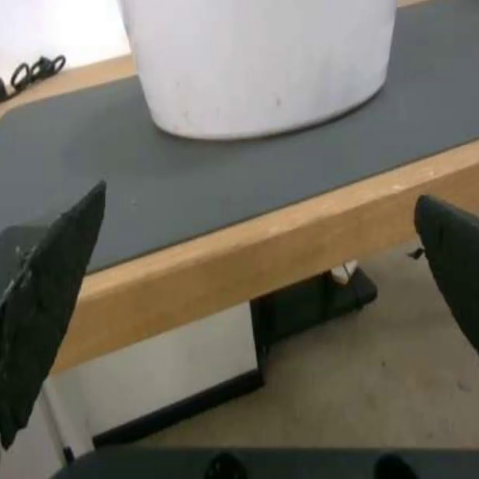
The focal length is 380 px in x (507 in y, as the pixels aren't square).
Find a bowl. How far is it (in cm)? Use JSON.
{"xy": [260, 29], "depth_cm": 22.1}
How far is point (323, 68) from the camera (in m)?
0.246
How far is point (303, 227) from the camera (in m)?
0.187
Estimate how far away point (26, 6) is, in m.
0.698
